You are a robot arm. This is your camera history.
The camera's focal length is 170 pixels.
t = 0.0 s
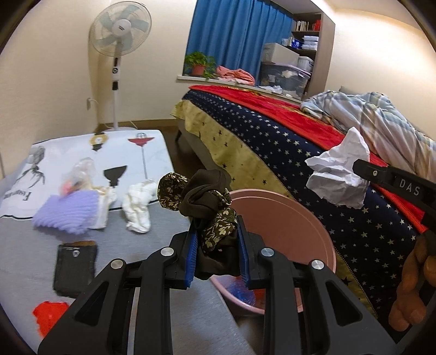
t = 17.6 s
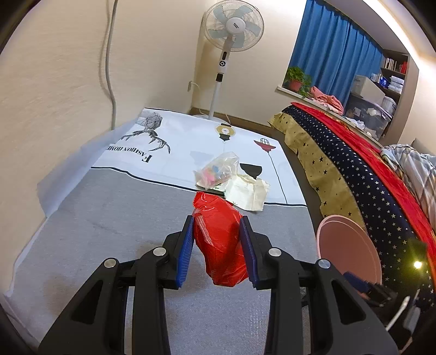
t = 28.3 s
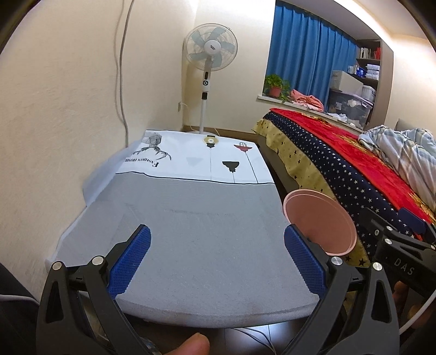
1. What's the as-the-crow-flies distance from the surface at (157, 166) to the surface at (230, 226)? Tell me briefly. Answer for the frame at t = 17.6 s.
Estimated: 260 millimeters.
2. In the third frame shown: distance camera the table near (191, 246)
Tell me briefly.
Maybe 278 millimeters.
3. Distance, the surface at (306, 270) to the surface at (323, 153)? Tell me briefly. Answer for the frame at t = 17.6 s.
Estimated: 665 millimeters.
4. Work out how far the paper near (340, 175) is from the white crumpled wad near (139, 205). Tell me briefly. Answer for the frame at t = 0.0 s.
Best guess: 264 millimeters.
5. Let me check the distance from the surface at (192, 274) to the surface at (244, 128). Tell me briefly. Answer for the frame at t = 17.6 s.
Approximately 1563 millimeters.
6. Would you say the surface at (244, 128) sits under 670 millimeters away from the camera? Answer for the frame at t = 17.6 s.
No
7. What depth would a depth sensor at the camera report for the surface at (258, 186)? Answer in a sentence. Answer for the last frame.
The depth is 455 millimeters.
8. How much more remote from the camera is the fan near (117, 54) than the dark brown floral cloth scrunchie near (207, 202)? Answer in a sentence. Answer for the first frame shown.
I'd say 680 millimeters.
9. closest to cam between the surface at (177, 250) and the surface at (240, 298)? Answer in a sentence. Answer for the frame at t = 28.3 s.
The surface at (240, 298) is closer.
